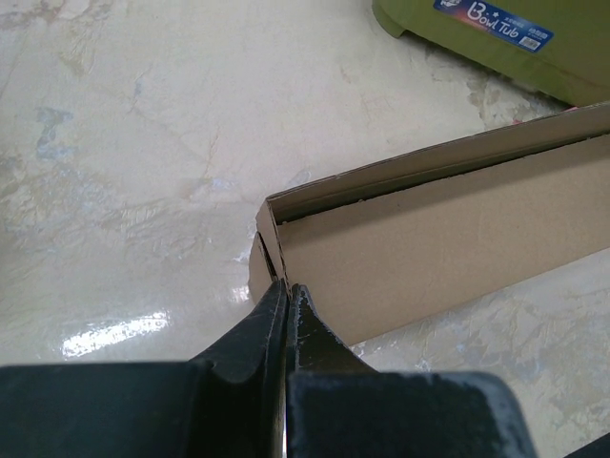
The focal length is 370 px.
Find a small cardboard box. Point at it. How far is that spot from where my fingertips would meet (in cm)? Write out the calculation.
Where the fingertips would meet: pixel (290, 293), depth ≈ 14.8 cm
Small cardboard box: pixel (401, 239), depth ≈ 18.8 cm
Ahead = object depth − fingertip depth = 18.8 − 14.8 = 4.0 cm
Right of the fingertips ≈ 5.4 cm
Down from the fingertips ≈ -2.1 cm
Total distance = √(ahead² + right² + down²) = √(4.0² + 5.4² + (-2.1)²) = 7.0 cm
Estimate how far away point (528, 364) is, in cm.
35.8
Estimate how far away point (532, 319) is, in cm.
37.2
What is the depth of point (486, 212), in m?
0.195
